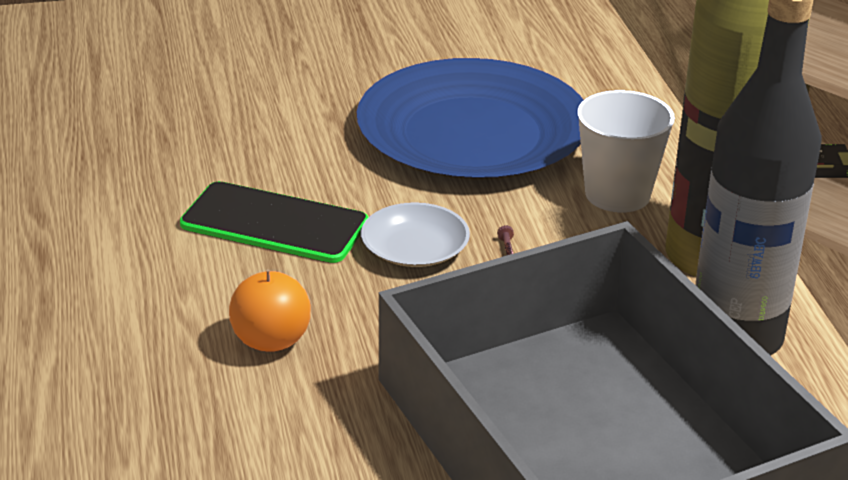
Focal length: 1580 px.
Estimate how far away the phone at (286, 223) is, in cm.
144.0
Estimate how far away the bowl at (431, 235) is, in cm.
135.9
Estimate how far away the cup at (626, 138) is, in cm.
143.5
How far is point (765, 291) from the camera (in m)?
1.21
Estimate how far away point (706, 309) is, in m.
1.16
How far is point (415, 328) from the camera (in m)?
1.14
